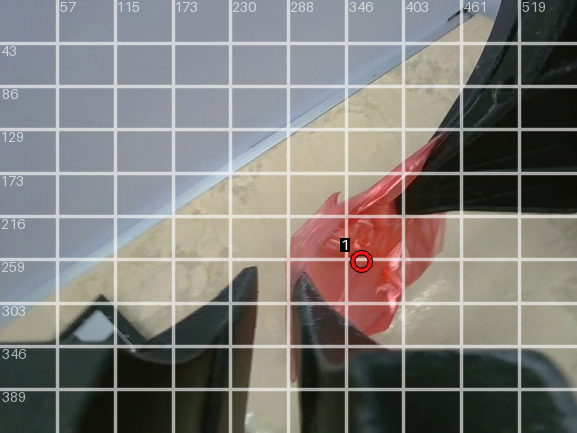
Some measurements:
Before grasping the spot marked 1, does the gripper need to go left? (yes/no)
No.
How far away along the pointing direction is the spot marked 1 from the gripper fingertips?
2.0 centimeters.
